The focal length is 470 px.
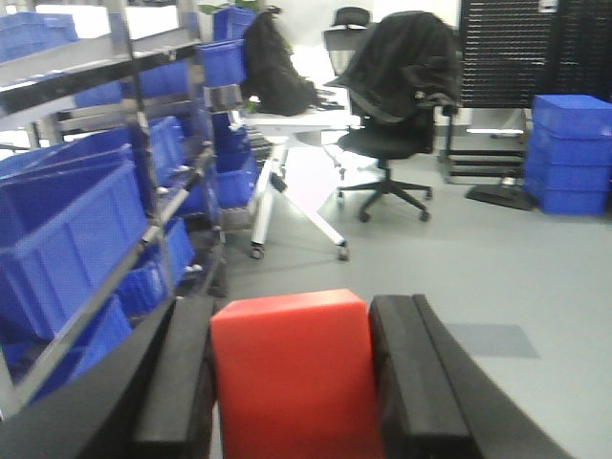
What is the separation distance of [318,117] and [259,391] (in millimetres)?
2137

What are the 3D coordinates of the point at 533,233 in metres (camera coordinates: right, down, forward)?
(1.310, 0.133, 2.617)

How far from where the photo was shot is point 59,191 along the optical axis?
1163 millimetres

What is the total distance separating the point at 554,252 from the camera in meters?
2.40

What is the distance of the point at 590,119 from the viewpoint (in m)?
2.68

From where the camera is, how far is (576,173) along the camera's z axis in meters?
2.78

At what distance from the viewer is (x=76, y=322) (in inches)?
32.72

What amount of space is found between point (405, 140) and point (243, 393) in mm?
2850

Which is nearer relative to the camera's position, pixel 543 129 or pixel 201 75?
pixel 201 75

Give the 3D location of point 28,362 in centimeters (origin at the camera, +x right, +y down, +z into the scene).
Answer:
(-41.0, 23.6, 73.2)

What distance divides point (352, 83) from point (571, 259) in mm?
1579

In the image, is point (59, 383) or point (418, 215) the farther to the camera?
point (418, 215)

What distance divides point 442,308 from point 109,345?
1.36m

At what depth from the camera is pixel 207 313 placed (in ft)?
0.33

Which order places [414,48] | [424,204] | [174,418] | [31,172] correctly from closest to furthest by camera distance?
1. [174,418]
2. [31,172]
3. [414,48]
4. [424,204]

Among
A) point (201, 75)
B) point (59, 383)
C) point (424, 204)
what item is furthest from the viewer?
point (424, 204)

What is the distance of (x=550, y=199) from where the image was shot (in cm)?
285.7

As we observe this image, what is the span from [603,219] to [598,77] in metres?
1.18

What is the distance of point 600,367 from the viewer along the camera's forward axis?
1.64 meters

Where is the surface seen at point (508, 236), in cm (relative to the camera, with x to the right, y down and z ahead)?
(116.5, 14.8, 259.5)

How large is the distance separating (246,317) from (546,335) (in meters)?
2.03

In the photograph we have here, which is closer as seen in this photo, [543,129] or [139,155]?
[139,155]

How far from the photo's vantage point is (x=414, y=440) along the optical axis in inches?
2.68
